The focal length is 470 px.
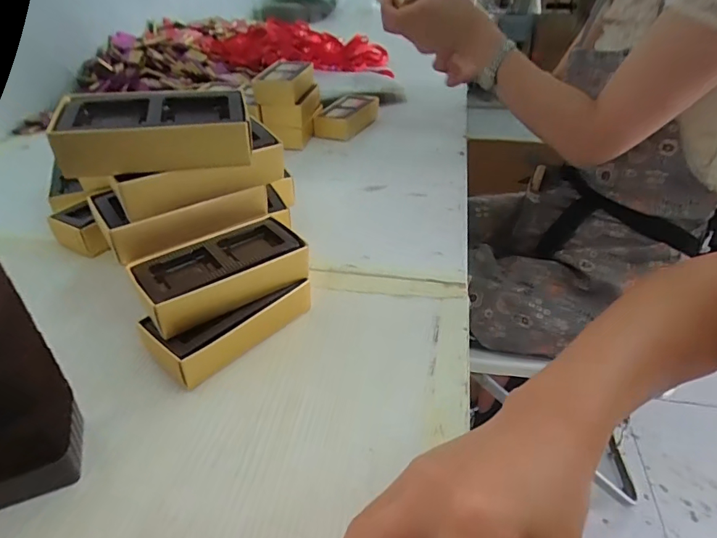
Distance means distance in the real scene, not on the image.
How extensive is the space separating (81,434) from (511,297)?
1.918ft

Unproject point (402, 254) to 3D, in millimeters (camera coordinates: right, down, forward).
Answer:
(44, -15, 475)

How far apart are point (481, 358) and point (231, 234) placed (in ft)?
1.687

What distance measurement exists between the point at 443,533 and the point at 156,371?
0.242m

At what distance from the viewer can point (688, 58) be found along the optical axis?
0.530 m

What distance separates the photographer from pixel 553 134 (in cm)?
60.5

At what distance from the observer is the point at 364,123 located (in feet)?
2.324

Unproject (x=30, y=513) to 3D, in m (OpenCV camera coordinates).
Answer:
(-0.175, 0.130, 0.251)

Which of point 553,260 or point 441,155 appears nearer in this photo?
point 441,155

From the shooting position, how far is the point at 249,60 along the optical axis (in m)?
0.974

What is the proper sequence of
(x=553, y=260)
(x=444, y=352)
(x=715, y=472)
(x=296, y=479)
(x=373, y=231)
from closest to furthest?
(x=296, y=479) < (x=444, y=352) < (x=373, y=231) < (x=553, y=260) < (x=715, y=472)

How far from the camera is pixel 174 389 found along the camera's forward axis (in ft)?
1.049

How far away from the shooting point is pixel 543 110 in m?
0.585

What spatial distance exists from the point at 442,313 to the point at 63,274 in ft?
1.127

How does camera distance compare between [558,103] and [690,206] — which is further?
[690,206]

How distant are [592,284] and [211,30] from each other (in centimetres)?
98.6

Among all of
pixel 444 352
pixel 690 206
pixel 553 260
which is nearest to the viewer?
pixel 444 352

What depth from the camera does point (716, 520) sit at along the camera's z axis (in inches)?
37.46

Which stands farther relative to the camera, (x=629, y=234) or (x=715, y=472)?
(x=715, y=472)

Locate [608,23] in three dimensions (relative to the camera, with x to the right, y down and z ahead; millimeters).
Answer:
(379, -372, 712)

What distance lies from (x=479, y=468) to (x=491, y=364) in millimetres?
580

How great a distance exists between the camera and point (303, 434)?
0.289m

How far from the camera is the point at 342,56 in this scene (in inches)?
38.87
